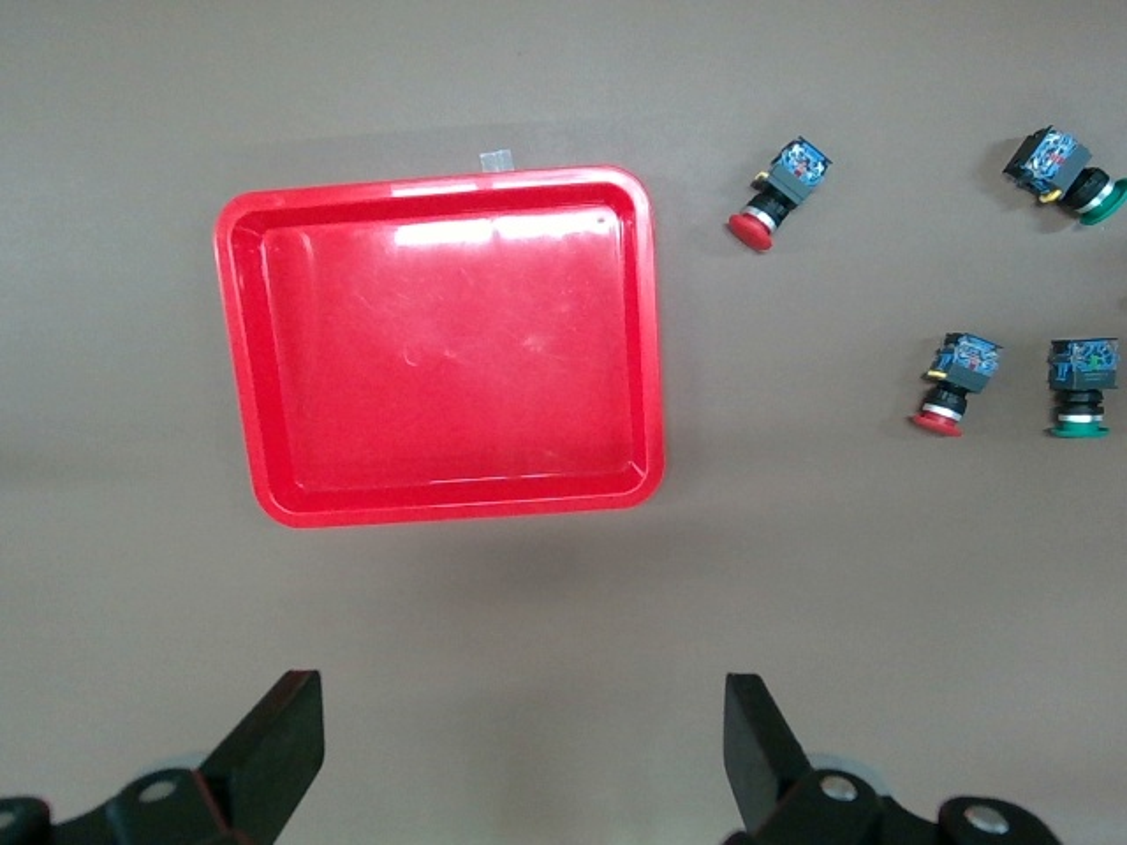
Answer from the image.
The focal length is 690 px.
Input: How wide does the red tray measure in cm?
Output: I'd put it at 32.8cm.
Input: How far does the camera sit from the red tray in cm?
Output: The camera is 54.9cm from the red tray.
